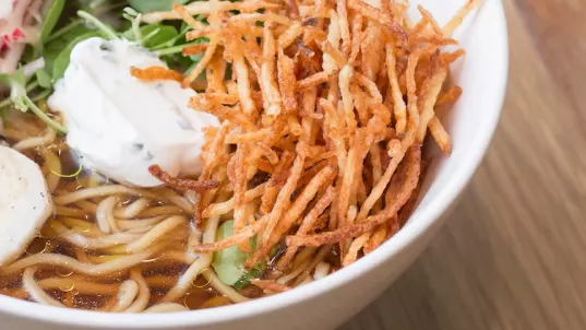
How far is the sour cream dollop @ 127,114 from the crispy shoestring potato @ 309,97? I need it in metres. 0.048 metres
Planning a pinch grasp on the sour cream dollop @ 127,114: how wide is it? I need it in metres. 0.043 metres
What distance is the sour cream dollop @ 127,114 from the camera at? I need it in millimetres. 375 millimetres
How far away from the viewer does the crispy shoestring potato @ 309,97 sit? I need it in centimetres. 35.7 centimetres
